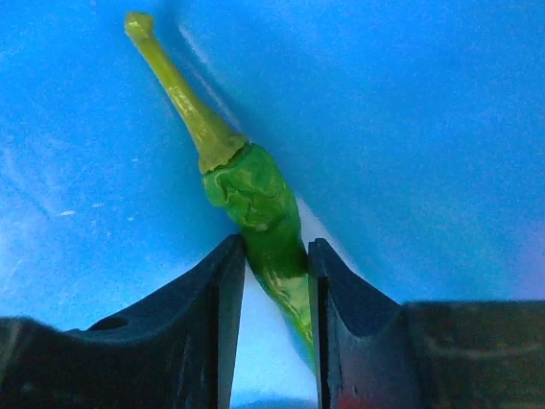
In camera coordinates, the long green pod @ (259, 203) has a depth of 13.3 cm.
The distance from the camera to the surface at (433, 19) is 13.5 cm.
The surface at (275, 170) sits 13.6 cm from the camera.
Relative to the camera, the surface at (117, 294) sits at a depth of 14.4 cm.
Along the camera's viewing axis, the surface at (449, 89) is 14.7 cm out.
Of the surface at (168, 50) and the surface at (412, 361), the camera is closer to the surface at (412, 361).
The picture puts the surface at (50, 11) at a depth of 10.7 cm.
Going straight from the surface at (433, 19) to the long green pod @ (259, 203) covers 8.4 cm.
